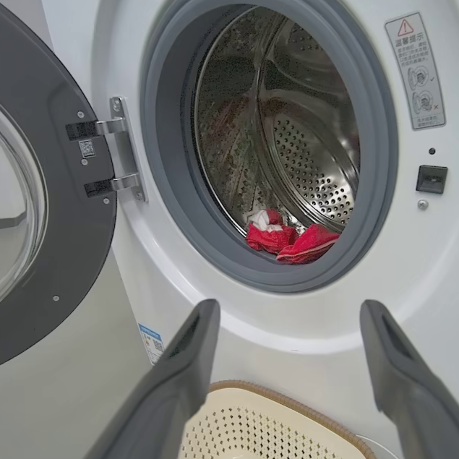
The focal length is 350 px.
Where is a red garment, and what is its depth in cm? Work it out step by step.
Pixel: (316, 241)
Edges: (288, 262), (328, 230)
Span in pixels = sqrt((328 - 288)^2 + (262 - 230)^2) = 51 px
Real span ≈ 6.9 cm
Distance from the camera = focal length * real span / span in pixels = 350 * 6.9 / 51 = 47.4 cm
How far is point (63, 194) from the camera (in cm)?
43.6
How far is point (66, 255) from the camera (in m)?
0.461
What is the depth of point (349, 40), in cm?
27.6
